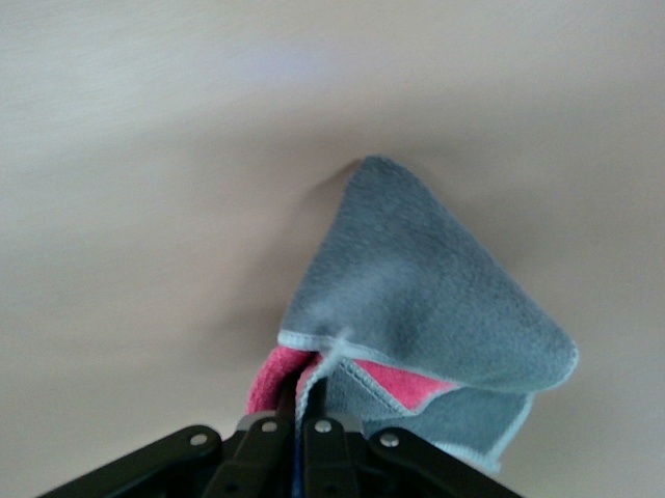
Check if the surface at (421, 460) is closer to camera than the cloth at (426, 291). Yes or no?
Yes
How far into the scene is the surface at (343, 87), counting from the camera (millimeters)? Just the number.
168
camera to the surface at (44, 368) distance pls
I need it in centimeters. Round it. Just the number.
19
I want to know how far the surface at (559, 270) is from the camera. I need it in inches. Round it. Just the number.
8
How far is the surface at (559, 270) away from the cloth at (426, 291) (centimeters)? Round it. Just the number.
9
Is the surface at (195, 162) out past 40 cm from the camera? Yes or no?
No
